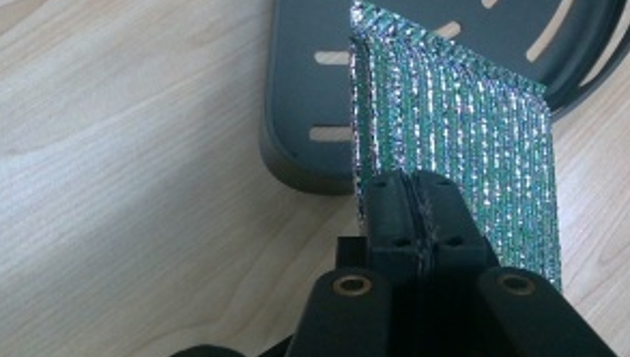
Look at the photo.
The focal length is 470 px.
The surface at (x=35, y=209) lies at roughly 20.6 cm from the camera.
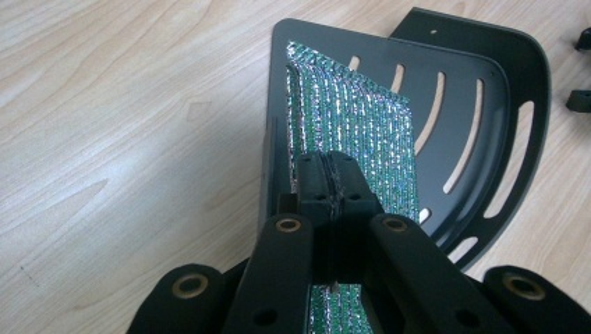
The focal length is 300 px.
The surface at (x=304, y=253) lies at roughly 6.4 cm from the camera.
